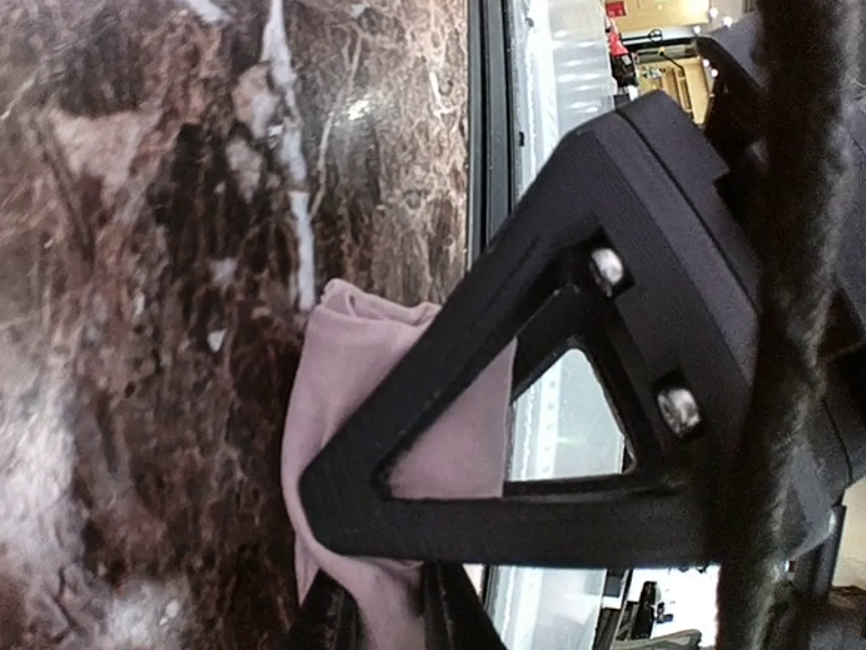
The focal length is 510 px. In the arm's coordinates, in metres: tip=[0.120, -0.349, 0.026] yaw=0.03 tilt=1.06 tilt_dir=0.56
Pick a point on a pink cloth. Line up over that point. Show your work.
Pink cloth: pixel (359, 334)
Going straight down, the gripper lands at: (325, 545)
Error right in the picture ≈ -0.002 m
Error up in the picture ≈ 0.047 m
Picture right, in the arm's axes = (cos(yaw), sin(yaw)) = (cos(0.03), sin(0.03)) = (1.000, 0.030)
Picture up, in the arm's axes = (-sin(yaw), cos(yaw)) = (-0.030, 1.000)
Move = error right × picture right + error up × picture up = -0.002 × (1.000, 0.030) + 0.047 × (-0.030, 1.000) = (-0.003, 0.047) m
New position = tip + move = (0.120, -0.349) + (-0.003, 0.047) = (0.117, -0.302) m
Distance to move = √((-0.003)² + 0.047²) = 0.047 m
Lined up before moving (within 0.02 m)? 0.047 ≥ 0.02, so no
